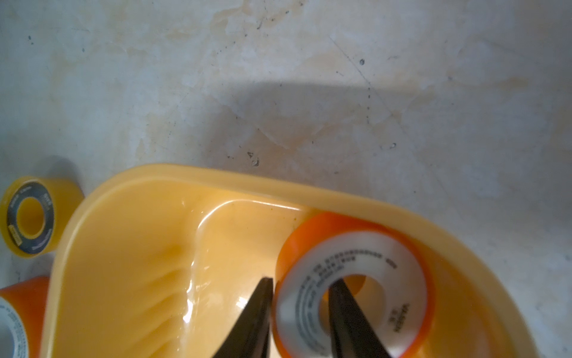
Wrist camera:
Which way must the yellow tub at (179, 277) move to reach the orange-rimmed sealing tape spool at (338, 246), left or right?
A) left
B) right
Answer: B)
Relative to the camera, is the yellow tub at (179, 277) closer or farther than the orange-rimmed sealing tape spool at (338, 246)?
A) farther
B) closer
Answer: A)
